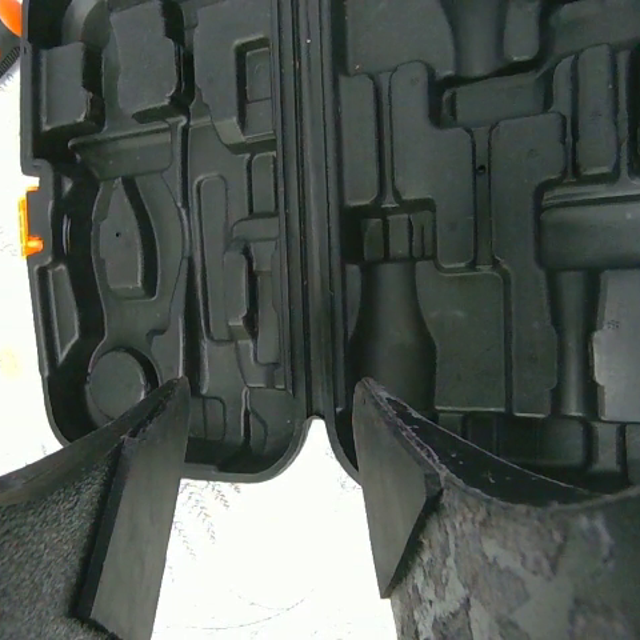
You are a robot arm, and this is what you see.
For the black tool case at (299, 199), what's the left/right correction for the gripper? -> 1.1 centimeters right
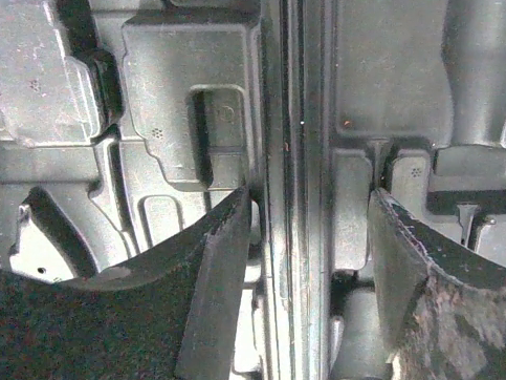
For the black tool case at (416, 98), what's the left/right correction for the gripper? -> 3.3 centimeters right
